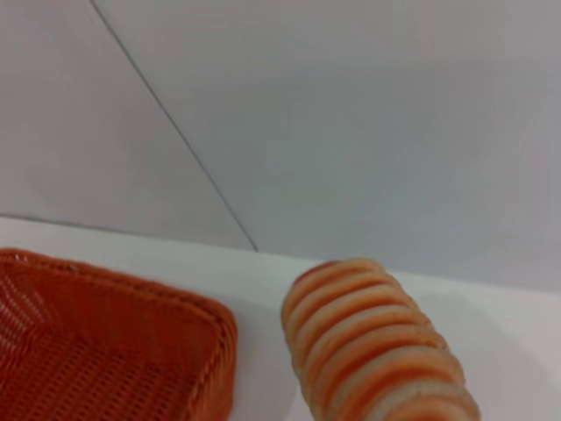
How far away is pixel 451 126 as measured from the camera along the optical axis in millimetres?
302

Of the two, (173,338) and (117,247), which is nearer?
(173,338)

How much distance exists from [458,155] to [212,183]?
205 millimetres

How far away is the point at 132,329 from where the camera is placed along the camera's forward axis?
0.46m

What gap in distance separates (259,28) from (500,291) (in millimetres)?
276

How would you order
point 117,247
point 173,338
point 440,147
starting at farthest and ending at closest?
point 117,247 → point 173,338 → point 440,147

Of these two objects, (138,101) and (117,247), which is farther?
(117,247)

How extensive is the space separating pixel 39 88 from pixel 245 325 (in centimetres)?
25.6

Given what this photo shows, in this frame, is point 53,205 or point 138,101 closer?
point 138,101

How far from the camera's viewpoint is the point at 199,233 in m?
0.53

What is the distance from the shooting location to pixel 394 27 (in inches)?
10.33

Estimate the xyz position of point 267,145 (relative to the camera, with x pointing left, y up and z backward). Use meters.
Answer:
(0.013, 0.047, -0.372)

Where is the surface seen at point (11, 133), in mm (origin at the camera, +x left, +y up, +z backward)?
(253, 72, -493)

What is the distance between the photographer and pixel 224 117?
363 millimetres

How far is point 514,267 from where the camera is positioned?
15.49 inches

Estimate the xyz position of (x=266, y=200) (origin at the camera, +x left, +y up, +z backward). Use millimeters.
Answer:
(16, 9, -433)

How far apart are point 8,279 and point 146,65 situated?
10.93 inches

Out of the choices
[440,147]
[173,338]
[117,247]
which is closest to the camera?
[440,147]

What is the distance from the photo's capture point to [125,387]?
46.0cm

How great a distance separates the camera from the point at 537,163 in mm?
303

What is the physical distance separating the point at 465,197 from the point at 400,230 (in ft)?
0.22

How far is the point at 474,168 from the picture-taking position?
0.32 metres

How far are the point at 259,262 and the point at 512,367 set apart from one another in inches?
9.21
